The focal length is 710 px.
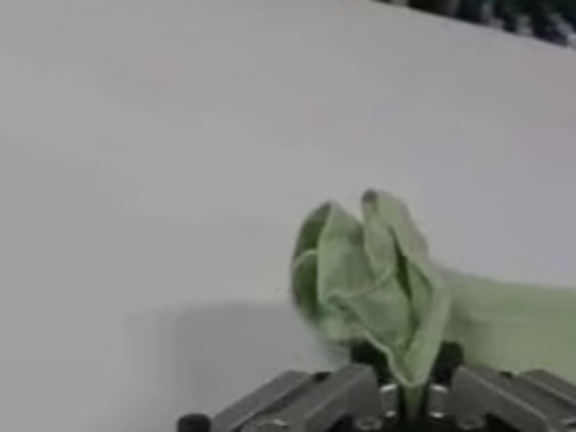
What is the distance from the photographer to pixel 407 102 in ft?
1.433

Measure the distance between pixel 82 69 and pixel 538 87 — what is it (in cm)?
31.8

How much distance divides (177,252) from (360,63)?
236 mm

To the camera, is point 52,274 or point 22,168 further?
point 22,168

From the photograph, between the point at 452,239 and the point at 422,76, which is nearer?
the point at 452,239

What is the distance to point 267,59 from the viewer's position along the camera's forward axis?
44.6 centimetres

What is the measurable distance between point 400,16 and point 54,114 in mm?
312

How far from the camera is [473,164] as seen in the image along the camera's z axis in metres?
0.391

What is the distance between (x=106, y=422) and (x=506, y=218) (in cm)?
22.1

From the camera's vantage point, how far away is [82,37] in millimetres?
418

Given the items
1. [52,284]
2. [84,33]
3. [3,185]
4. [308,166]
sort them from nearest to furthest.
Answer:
[52,284] → [3,185] → [308,166] → [84,33]

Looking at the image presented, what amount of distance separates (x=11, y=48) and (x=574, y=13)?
4.457 ft

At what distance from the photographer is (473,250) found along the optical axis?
0.326 m

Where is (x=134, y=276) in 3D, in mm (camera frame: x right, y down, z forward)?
(-56, 22, 271)

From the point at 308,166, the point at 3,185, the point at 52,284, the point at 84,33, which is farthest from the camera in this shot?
the point at 84,33

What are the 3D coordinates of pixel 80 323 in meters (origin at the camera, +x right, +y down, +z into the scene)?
(-0.069, 0.036, 0.249)

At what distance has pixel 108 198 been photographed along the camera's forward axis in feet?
0.998

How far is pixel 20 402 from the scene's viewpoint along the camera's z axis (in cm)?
22.0

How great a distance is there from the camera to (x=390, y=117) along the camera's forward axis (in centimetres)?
41.5

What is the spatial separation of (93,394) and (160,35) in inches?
10.62

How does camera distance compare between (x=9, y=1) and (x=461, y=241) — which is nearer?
(x=461, y=241)

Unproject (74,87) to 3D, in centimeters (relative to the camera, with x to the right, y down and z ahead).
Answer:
(-10.8, -6.6, 37.2)

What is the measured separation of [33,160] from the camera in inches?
12.44
